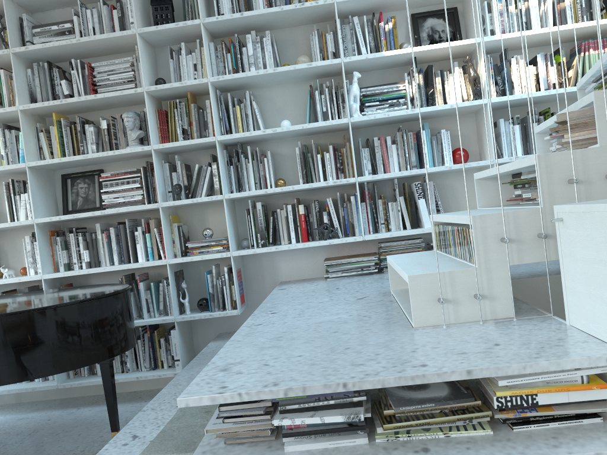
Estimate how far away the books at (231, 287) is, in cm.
346.1
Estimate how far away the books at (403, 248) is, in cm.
345.0
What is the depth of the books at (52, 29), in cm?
356.3
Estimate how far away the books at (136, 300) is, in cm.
355.0
